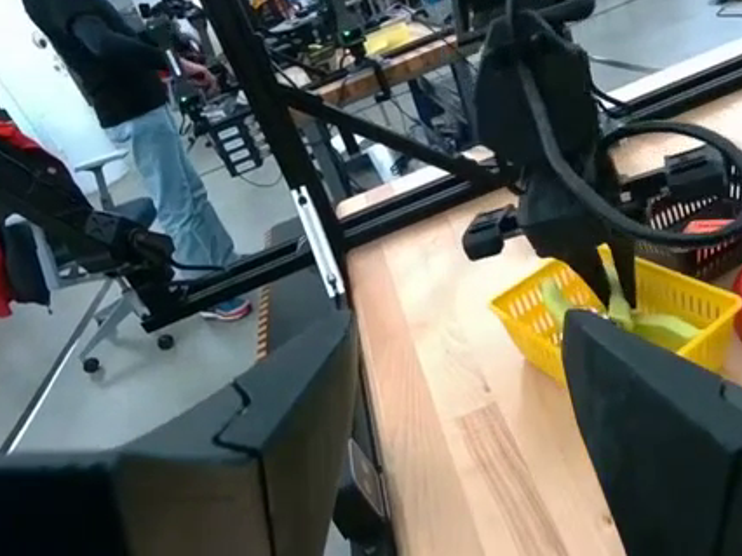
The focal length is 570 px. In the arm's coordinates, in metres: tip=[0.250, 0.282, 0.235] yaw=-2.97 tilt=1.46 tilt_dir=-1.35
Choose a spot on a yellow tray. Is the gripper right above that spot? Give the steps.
Yellow tray: at (678, 295)
Spot straight below the gripper: below the image
Offset right in the image ≈ 0.109 m
Offset up in the image ≈ 0.255 m
Image right, in the arm's axes = (cos(yaw), sin(yaw)) = (cos(-2.97), sin(-2.97)) = (-0.985, -0.171)
Image up, in the arm's axes = (-sin(yaw), cos(yaw)) = (0.171, -0.985)
Move = offset right * image right + offset up * image up = 0.109 * (-0.985, -0.171) + 0.255 * (0.171, -0.985) = (-0.064, -0.270) m
Goal = tip + move = (0.250, 0.282) + (-0.064, -0.270) = (0.186, 0.012) m
Distance to move = sqrt((-0.064)^2 + (-0.270)^2) = 0.277 m
Lined up (within 0.02 m)? 0.277 >= 0.02, so no
